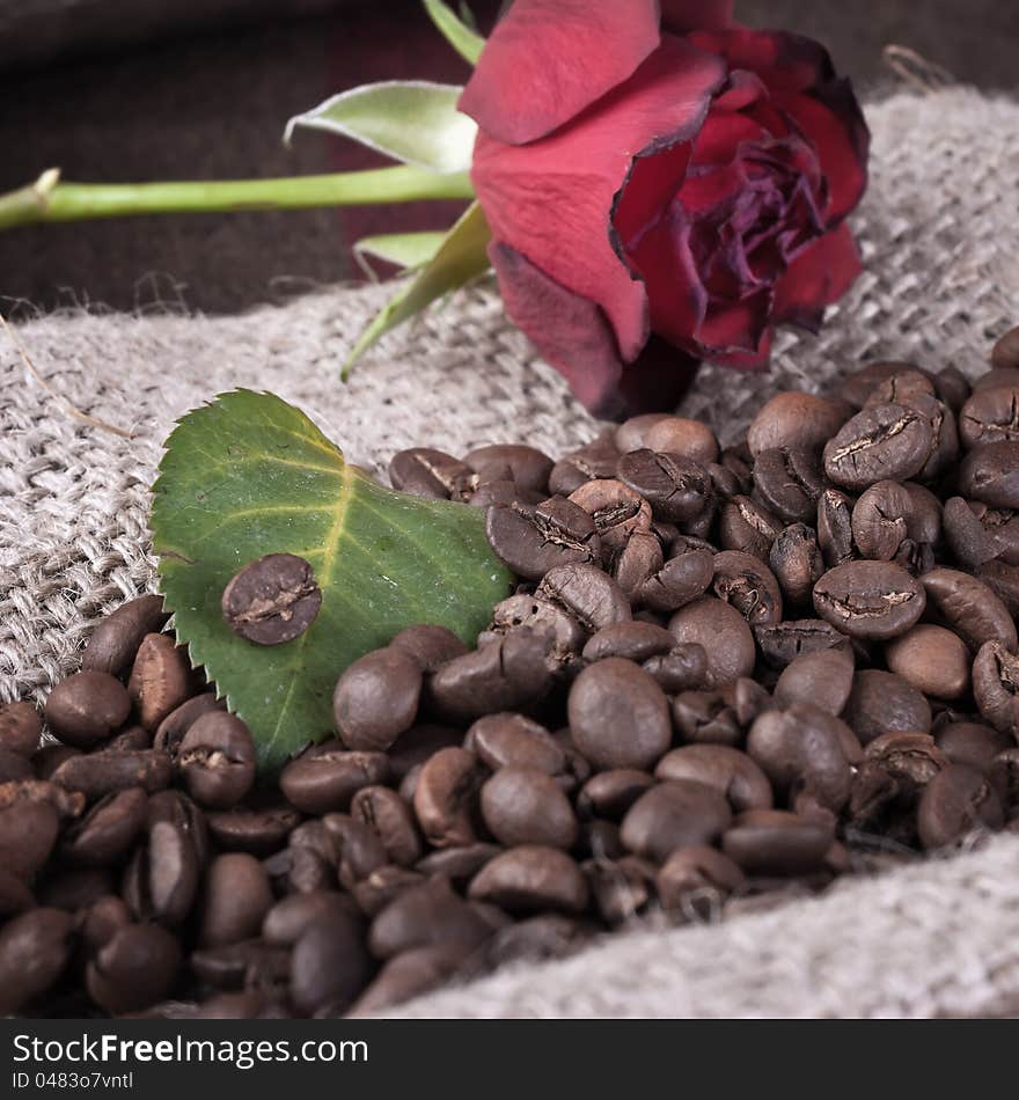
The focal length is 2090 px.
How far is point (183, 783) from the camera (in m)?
0.224
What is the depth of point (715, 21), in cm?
27.6
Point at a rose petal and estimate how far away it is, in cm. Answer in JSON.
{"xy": [592, 178], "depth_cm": 26.3}
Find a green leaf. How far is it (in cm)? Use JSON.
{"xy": [322, 522], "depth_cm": 25.1}
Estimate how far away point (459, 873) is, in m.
0.209
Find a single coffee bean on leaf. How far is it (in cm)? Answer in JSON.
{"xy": [272, 599], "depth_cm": 23.5}
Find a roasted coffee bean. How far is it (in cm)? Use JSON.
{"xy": [425, 921], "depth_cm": 20.0}
